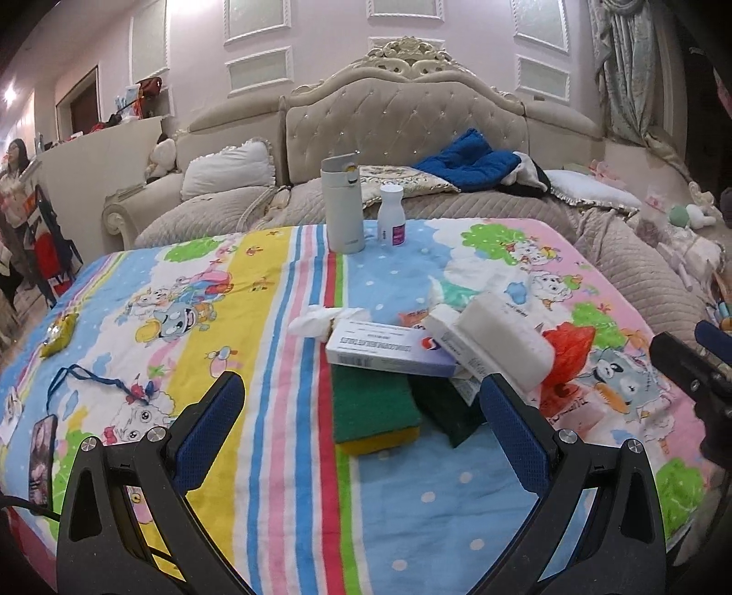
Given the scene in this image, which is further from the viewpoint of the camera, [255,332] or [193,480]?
[255,332]

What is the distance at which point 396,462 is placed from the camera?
0.641 ft

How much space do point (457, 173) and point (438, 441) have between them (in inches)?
48.58

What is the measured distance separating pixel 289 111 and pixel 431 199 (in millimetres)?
1078

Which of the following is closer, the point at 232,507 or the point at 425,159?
the point at 232,507

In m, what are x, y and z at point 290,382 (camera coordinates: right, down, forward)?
(-0.072, 0.083, 0.268)

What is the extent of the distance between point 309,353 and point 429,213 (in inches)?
34.84

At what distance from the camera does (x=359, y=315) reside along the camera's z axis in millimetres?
294

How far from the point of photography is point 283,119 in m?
1.410

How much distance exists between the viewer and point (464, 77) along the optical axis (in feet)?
3.939

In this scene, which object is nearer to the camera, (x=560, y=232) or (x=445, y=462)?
(x=445, y=462)

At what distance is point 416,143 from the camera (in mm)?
1353

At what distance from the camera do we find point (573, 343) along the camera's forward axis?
0.618 ft

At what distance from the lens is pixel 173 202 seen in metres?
1.406

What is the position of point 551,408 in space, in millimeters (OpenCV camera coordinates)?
(164, 95, 191)

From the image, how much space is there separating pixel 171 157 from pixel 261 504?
6.981 ft

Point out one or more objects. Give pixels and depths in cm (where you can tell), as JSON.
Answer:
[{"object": "tufted sofa", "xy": [403, 119], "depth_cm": 128.3}, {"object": "crumpled tissue", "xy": [316, 323], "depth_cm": 28.7}, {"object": "blue lanyard", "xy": [92, 380]}, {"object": "grey flask", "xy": [342, 206], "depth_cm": 42.8}, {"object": "red plastic bag", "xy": [567, 353], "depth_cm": 18.8}, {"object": "cartoon-print blanket", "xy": [256, 293], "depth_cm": 38.7}]

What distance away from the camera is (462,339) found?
0.680 ft
